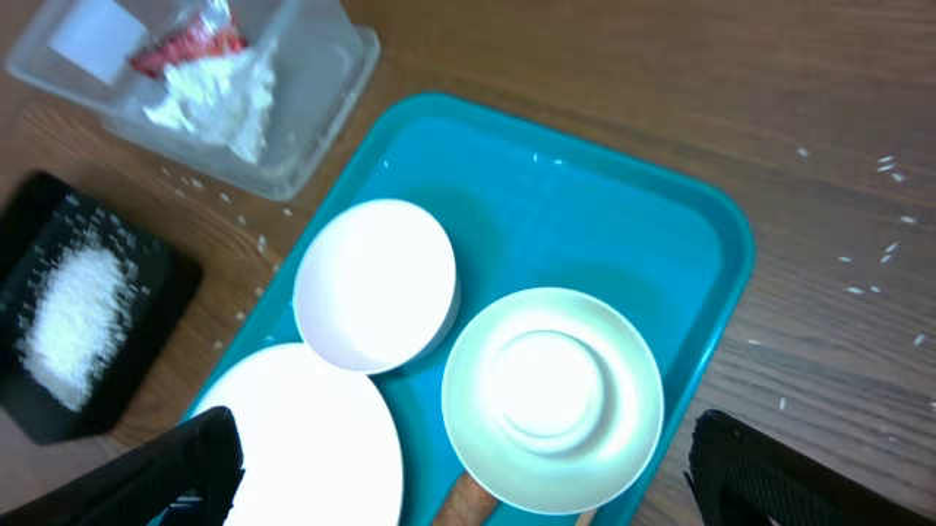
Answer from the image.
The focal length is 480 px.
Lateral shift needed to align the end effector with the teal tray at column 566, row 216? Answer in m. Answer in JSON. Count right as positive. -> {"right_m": 0.072}
